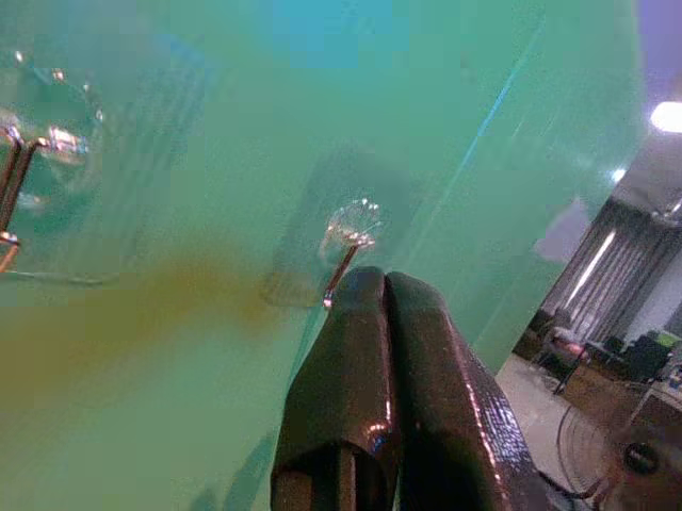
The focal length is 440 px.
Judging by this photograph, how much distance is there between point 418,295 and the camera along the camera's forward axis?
0.271 ft

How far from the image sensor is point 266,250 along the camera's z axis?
0.130 meters

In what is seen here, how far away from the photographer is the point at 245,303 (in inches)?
5.25

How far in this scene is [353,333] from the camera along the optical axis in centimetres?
6.9

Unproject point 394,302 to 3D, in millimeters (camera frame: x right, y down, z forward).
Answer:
(9, 9, 81)

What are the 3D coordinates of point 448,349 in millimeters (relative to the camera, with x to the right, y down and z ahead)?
(16, 15, 68)

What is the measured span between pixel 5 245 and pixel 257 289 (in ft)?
0.207

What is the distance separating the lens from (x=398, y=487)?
0.063m

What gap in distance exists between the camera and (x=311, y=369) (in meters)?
0.069

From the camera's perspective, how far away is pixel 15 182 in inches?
3.37

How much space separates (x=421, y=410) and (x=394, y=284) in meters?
0.033

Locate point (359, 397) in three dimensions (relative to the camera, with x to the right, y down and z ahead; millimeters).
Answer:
(2, 20, 60)

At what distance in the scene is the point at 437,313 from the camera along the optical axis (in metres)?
0.077

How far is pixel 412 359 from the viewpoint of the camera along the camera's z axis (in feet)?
0.218
